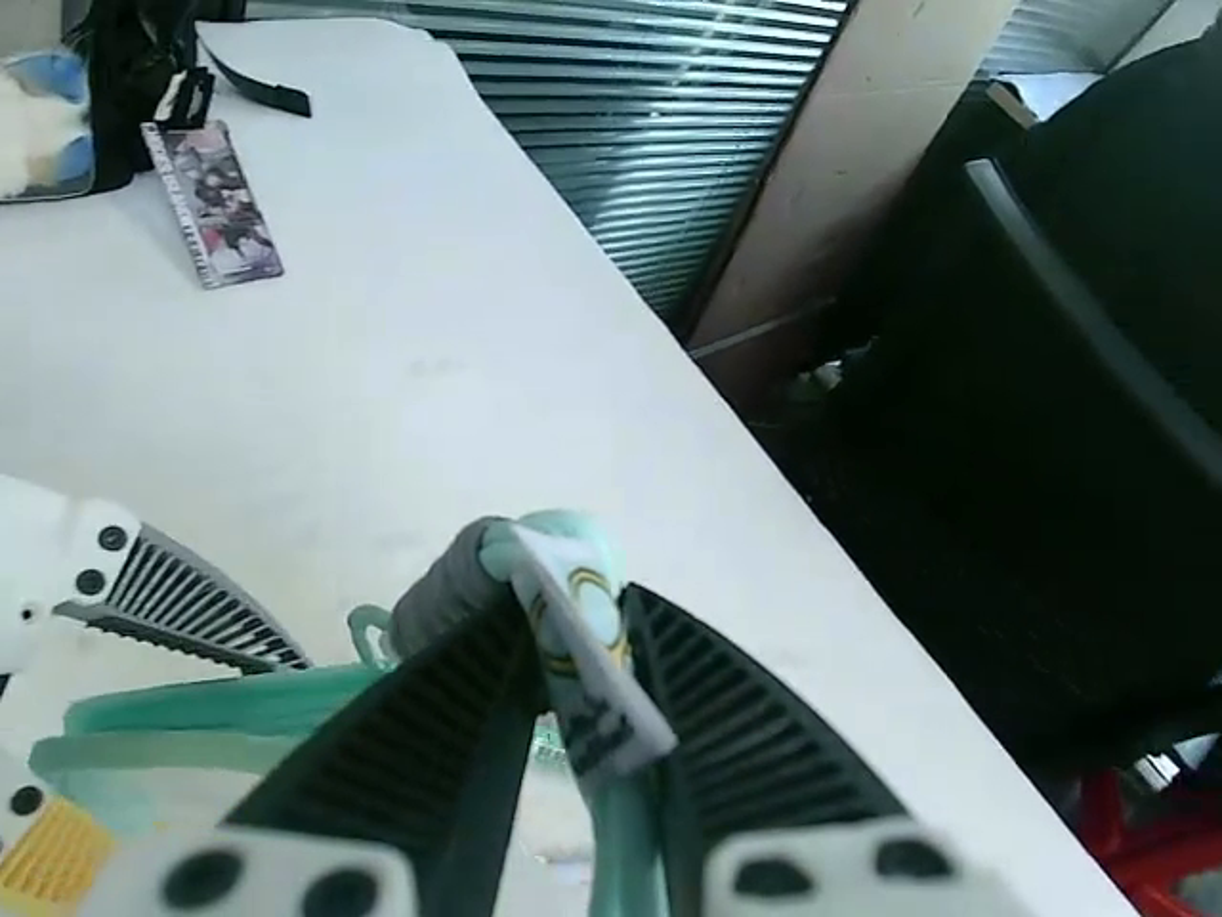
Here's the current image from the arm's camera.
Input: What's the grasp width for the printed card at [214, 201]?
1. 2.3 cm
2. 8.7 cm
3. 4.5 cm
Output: 3.
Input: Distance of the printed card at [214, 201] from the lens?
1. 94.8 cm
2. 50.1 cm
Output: 2.
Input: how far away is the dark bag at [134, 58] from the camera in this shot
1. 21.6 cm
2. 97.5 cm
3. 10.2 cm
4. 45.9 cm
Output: 4.
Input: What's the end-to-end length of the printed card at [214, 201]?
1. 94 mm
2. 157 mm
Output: 1.
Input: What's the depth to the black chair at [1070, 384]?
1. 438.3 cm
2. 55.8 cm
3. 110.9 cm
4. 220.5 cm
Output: 2.
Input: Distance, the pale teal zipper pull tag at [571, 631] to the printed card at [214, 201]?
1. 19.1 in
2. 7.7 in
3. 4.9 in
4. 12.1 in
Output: 1.
